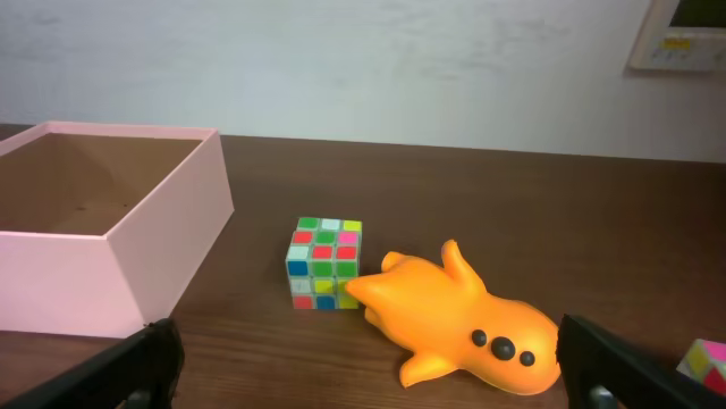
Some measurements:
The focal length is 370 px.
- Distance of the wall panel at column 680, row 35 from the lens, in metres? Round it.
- 0.49 m.
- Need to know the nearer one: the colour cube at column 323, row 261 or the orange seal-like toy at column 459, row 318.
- The orange seal-like toy.
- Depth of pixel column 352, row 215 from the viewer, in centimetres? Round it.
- 44 cm.
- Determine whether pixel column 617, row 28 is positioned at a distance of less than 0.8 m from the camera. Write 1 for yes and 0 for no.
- 1
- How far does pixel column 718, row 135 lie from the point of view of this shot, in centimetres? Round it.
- 57 cm.
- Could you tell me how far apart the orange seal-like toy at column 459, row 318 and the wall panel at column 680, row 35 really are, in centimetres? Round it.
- 54 cm.
